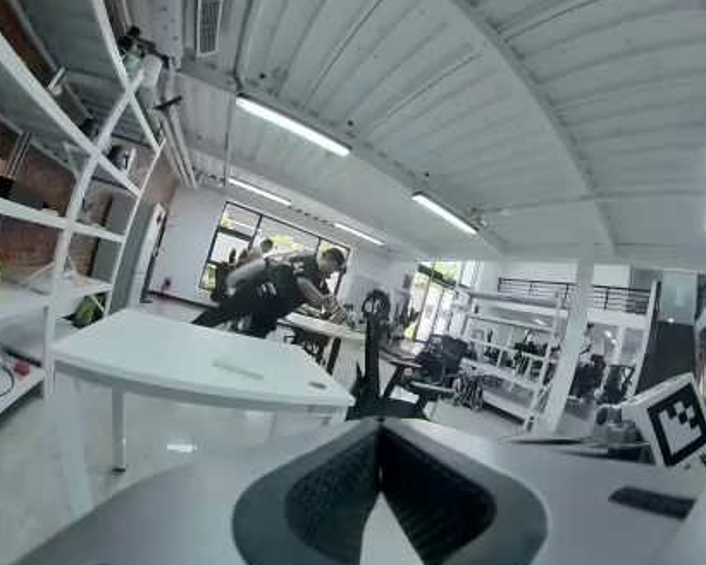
Input: Where along the depth axis is point (207,107), counting from the camera?
a: 2.90 meters
b: 1.40 meters
c: 2.02 meters
Output: a
Input: Between point (606,180) and the case located at (238,369), which is nearer the lens?
a: the case located at (238,369)
b: point (606,180)
Output: a
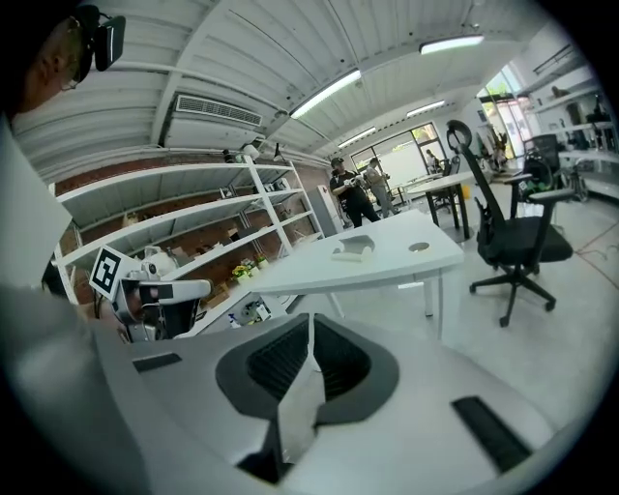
Input: Where along the depth axis is point (376,257), counting from the camera?
a: 0.43 meters
b: 0.79 meters
c: 1.43 meters
Output: a
Input: Between point (240,173) and point (177,235), which is nearer the lens?
a: point (240,173)
b: point (177,235)
Output: b
